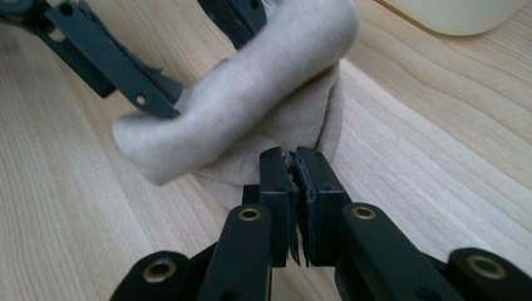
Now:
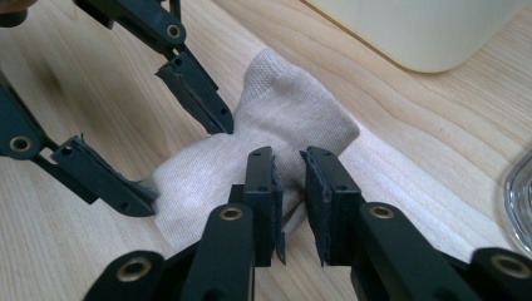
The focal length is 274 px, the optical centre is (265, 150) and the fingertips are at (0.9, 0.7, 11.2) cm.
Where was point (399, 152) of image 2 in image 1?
[427, 119]
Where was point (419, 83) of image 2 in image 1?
[450, 47]
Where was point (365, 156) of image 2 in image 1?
[389, 123]
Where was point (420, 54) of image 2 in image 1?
[451, 17]
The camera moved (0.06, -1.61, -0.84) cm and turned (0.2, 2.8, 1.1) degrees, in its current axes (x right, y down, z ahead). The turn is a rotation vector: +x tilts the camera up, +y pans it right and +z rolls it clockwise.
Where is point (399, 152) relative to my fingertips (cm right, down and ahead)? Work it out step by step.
In image 1: (427, 119)
Lens distortion: small
Without the rotation = (427, 119) rotated by (-0.2, -2.8, -1.1) degrees = (409, 118)
Shift in y = 118 - 152 = -34 px
Pixels from centre = 118 - 150 = -32 px
Depth = (focal length * move down - pixels from centre * move ahead) / shift = (274 * (-1.61) - (-32) * (-0.84)) / (-34) = (-441.14 - 26.88) / (-34) = -468.02 / (-34) = 13.8 cm
Right of the camera = (x - centre x) * depth / focal length = (399 - 265) * 13.8 / 274 = 6.7 cm
Down from the camera = (y - centre y) * depth / focal length = (152 - 150) * 13.8 / 274 = 0.1 cm
Offset = (right, down, depth) - fingertips = (6.7, 0.1, 13.8) - (0.9, 0.7, 11.2) = (5.8, -0.6, 2.6) cm
Between the fingers? no
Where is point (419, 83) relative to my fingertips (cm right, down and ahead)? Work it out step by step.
In image 1: (450, 47)
Lens distortion: small
Without the rotation = (450, 47) rotated by (-0.2, -2.8, -1.1) degrees = (429, 48)
Shift in y = 48 - 83 = -35 px
Pixels from centre = 48 - 150 = -102 px
Depth = (focal length * move down - pixels from centre * move ahead) / shift = (274 * (-1.61) - (-102) * (-0.84)) / (-35) = (-441.14 - 85.68) / (-35) = -526.82 / (-35) = 15.1 cm
Right of the camera = (x - centre x) * depth / focal length = (419 - 265) * 15.1 / 274 = 8.5 cm
Down from the camera = (y - centre y) * depth / focal length = (83 - 150) * 15.1 / 274 = -3.7 cm
Offset = (right, down, depth) - fingertips = (8.5, -3.7, 15.1) - (0.9, 0.7, 11.2) = (7.6, -4.4, 3.9) cm
Between the fingers? no
